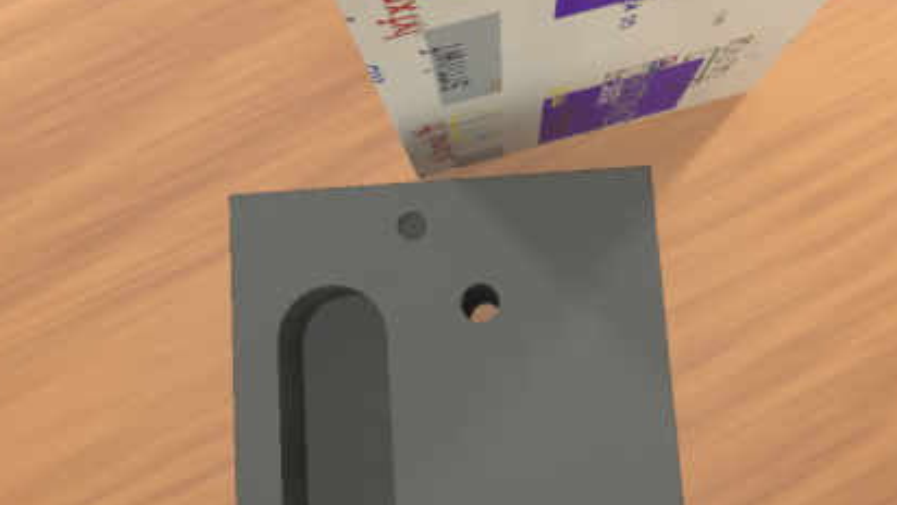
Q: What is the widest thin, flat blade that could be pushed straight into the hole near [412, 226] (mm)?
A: 6
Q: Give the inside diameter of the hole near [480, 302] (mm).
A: 8
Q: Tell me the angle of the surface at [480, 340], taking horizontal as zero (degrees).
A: 0
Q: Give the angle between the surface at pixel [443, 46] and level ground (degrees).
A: 90
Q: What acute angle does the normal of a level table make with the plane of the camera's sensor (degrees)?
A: 83
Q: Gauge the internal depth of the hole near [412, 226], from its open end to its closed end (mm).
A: 3
